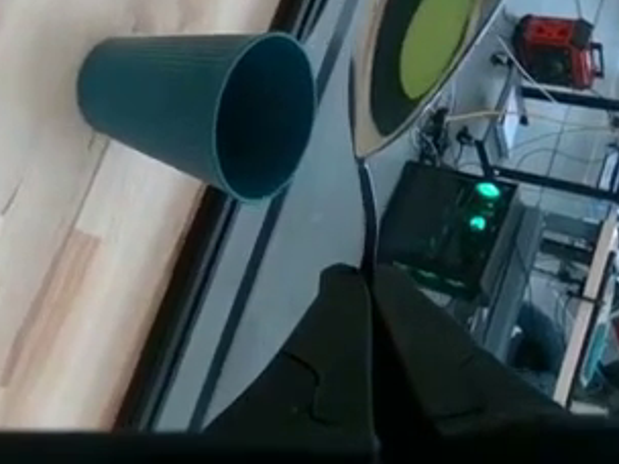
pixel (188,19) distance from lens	396 mm
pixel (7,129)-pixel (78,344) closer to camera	pixel (7,129)
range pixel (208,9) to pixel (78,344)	221 mm
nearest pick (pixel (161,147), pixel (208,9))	pixel (161,147)
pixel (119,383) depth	433 mm
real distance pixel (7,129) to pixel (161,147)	76 mm
